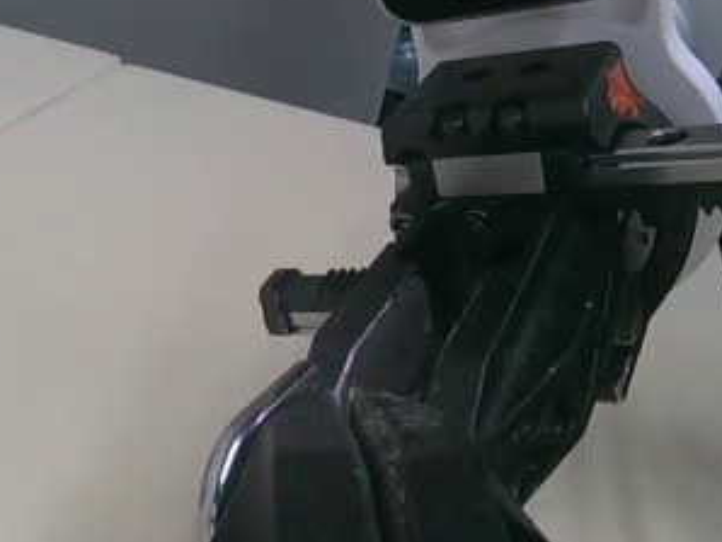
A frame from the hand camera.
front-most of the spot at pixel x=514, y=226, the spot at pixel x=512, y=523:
The spot at pixel x=512, y=523
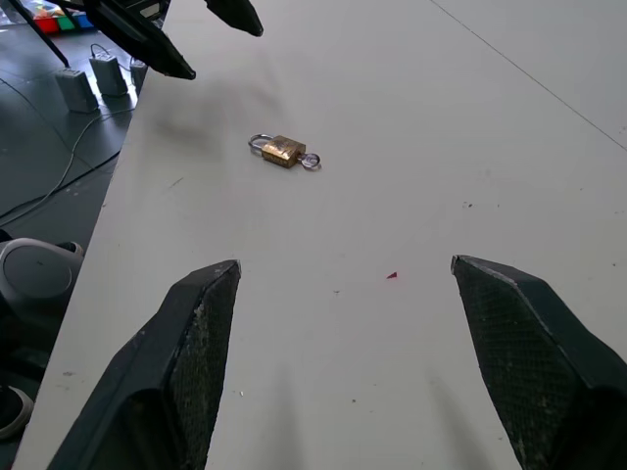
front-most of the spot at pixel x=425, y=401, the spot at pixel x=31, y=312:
The spot at pixel x=425, y=401
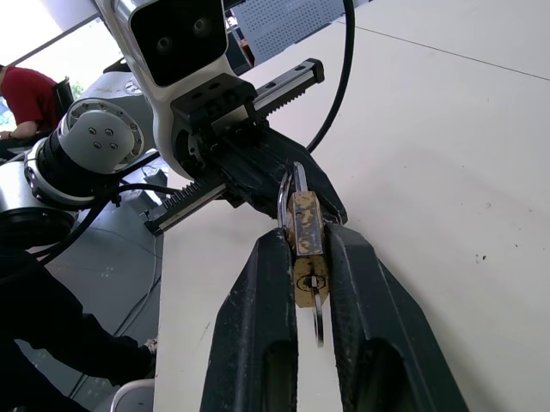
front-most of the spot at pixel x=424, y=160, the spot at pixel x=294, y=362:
The spot at pixel x=294, y=362
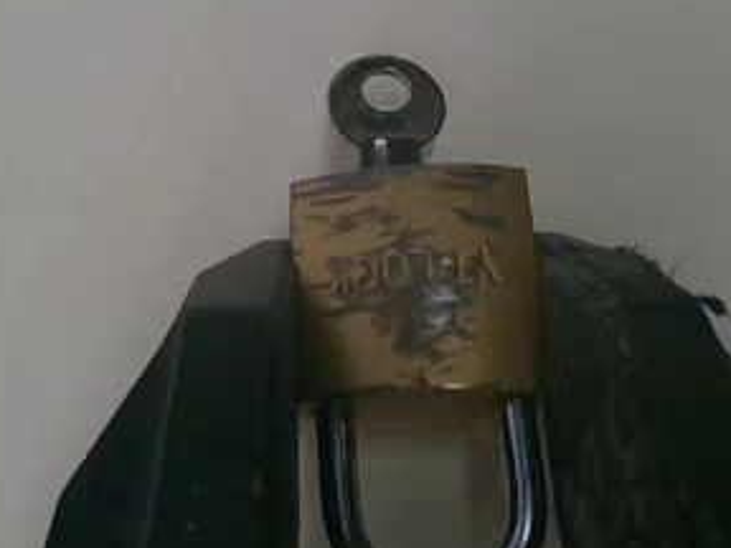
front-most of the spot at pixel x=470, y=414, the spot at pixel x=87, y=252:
The spot at pixel x=470, y=414
